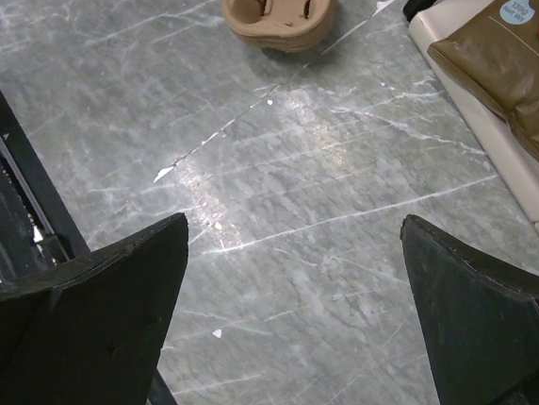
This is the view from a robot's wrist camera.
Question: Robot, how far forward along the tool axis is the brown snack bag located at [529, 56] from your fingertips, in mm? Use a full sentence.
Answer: Only counting the approach direction, the brown snack bag located at [529, 56] is forward of the fingertip plane by 195 mm.

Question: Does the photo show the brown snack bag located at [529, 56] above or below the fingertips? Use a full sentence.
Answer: The brown snack bag located at [529, 56] appears above the fingertips in the photo.

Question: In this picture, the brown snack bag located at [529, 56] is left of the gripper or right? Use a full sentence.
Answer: Horizontally, the brown snack bag located at [529, 56] is offset from the gripper to the right.

